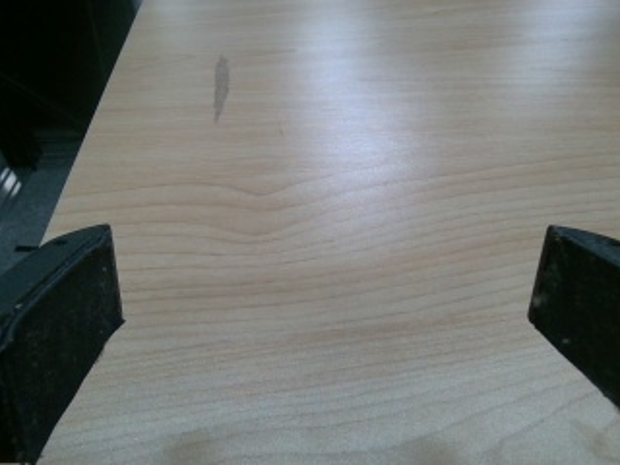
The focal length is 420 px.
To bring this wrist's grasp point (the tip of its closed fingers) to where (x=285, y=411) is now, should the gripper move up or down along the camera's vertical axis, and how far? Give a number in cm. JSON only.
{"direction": "down", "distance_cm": 5.7}

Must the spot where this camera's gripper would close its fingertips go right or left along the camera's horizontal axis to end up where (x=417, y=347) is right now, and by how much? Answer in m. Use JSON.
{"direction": "right", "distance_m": 0.037}

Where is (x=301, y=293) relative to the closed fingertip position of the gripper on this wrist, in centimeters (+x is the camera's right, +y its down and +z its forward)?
(-0.6, 2.3, 5.9)

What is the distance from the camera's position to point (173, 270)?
0.584 feet

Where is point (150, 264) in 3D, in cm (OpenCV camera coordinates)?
(-7.0, 1.4, 18.0)

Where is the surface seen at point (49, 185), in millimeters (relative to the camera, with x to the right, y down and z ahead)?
(-881, -160, 1357)

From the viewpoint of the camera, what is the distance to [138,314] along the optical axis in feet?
0.532

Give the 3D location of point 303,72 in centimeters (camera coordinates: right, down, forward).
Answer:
(-0.5, -11.7, 30.9)

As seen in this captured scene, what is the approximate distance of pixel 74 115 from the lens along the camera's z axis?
1231 millimetres

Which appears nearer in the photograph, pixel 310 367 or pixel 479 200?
pixel 310 367

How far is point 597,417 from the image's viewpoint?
13.8 centimetres

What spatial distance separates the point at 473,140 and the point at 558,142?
0.154ft

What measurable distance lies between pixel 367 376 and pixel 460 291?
2.16 inches

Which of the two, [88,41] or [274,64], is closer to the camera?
[274,64]

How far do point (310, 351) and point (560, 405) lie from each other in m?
0.083

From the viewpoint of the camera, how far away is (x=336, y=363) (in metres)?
0.150

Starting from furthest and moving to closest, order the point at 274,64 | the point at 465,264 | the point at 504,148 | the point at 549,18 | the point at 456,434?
the point at 549,18 > the point at 274,64 > the point at 504,148 > the point at 465,264 > the point at 456,434

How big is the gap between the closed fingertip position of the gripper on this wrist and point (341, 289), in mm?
65

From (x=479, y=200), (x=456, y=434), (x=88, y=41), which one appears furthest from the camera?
(x=88, y=41)

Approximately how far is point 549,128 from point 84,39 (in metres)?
1.260

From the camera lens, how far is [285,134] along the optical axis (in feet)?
0.826

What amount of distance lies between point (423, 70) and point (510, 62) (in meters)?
0.067

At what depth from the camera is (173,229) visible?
7.68 inches

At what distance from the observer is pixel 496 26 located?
1.220ft

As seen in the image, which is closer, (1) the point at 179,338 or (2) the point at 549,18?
(1) the point at 179,338

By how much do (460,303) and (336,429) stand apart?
2.77 inches

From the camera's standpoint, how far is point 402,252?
18.7 cm
